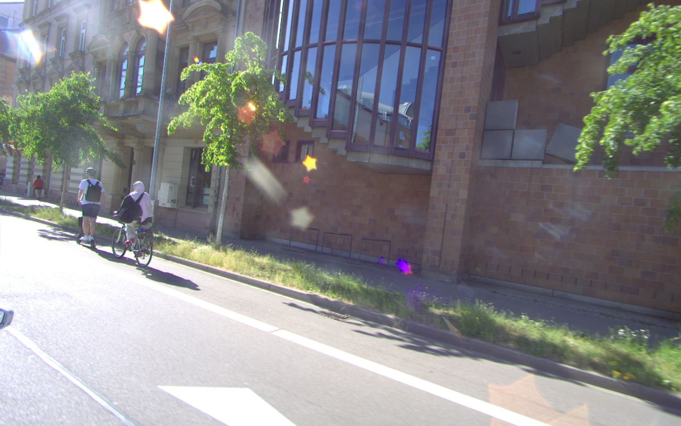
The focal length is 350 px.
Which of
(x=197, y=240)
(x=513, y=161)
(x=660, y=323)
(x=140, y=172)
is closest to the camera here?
(x=660, y=323)

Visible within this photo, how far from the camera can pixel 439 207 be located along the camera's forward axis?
9.61m

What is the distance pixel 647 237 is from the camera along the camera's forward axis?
26.5 feet

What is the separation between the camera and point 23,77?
2647 centimetres

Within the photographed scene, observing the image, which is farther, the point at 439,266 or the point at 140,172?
the point at 140,172

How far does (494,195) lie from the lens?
9834mm

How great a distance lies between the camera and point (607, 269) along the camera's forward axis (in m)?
8.45

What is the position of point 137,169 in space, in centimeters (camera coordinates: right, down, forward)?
(-1003, -250, 1715)

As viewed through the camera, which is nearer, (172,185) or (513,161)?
(513,161)

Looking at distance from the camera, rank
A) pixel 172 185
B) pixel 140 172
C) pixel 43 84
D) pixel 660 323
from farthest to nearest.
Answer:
pixel 43 84, pixel 140 172, pixel 172 185, pixel 660 323

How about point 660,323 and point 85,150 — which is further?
point 85,150

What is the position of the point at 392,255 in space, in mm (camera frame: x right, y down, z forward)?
(1643, 1032, 11367)

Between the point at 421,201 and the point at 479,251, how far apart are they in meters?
2.24

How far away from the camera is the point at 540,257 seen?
30.2 feet

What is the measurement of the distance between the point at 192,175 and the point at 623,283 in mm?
15807

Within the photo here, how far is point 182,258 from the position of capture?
9082mm

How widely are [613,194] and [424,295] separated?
5.32m

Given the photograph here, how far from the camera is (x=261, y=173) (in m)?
14.3

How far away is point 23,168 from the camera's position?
25.9 meters

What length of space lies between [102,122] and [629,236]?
18.7 metres

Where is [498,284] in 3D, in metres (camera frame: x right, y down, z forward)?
(4.33, 1.64, 9.66)

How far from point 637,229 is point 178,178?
52.6ft

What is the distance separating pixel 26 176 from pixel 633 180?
34.5 metres
